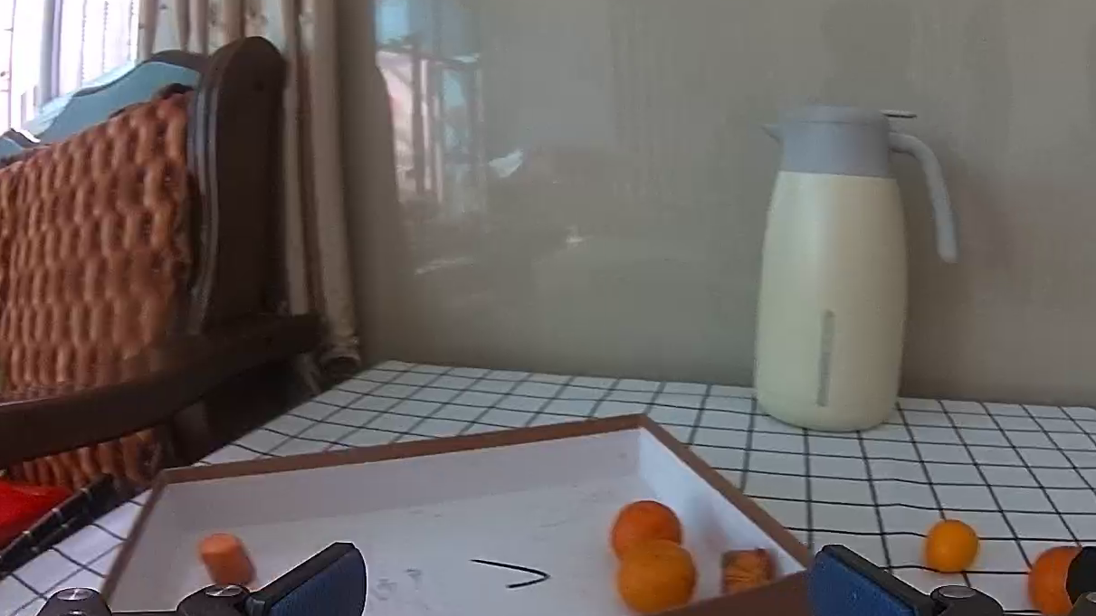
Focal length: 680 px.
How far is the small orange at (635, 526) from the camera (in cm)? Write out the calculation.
Physical size ≈ 3.7 cm
Edge pixels: (610, 533), (677, 517)
Apparent size = √((677 − 610)² + (533 − 517)²) = 69 px
Depth = focal length × physical size / apparent size = 680 × 3.7 / 69 = 36.5 cm
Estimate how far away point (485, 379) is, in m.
0.701
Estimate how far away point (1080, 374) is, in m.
0.585
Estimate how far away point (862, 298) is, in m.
0.515
